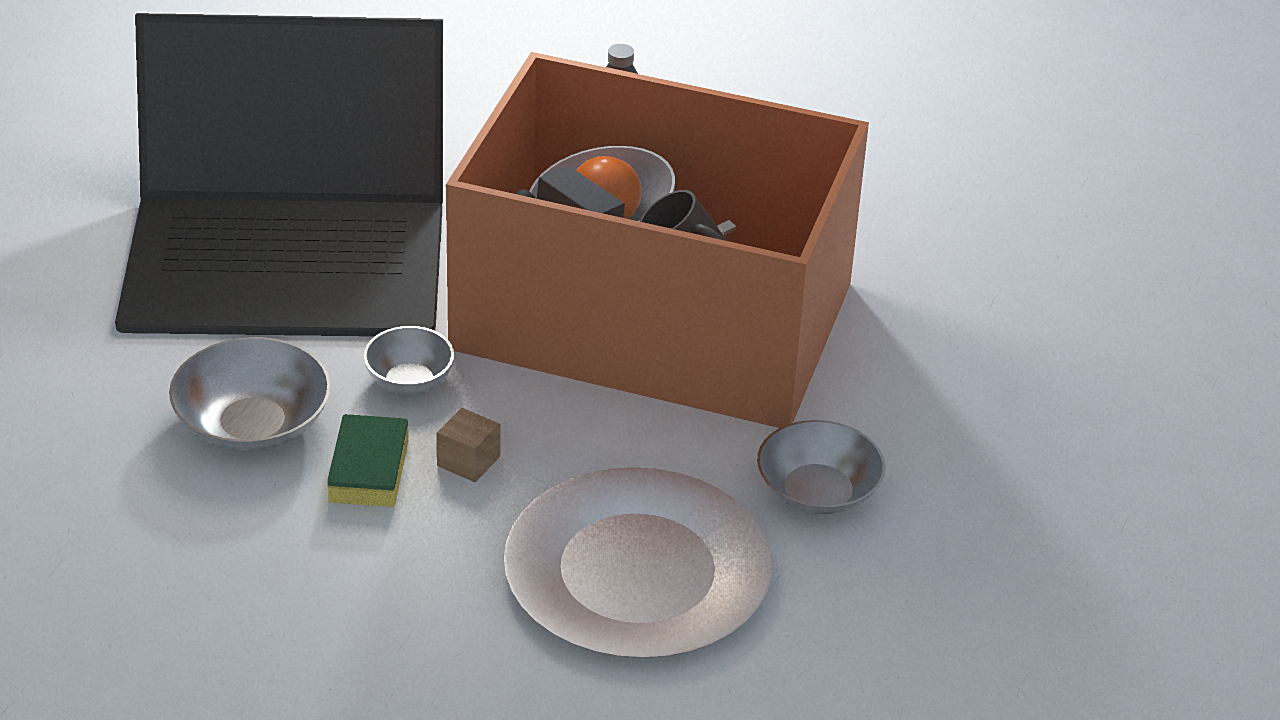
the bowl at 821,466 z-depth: 9 ft.
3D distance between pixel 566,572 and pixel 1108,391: 2 ft.
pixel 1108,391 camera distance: 9 ft.
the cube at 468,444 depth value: 8 ft.
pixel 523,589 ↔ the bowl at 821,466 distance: 1 ft.
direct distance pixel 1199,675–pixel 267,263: 4 ft.
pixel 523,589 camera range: 8 ft.
